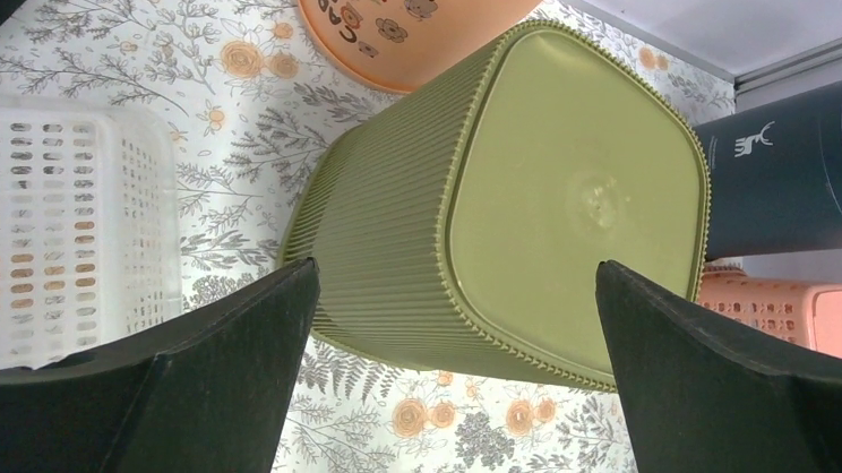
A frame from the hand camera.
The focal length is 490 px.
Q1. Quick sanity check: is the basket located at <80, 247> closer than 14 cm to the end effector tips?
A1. No

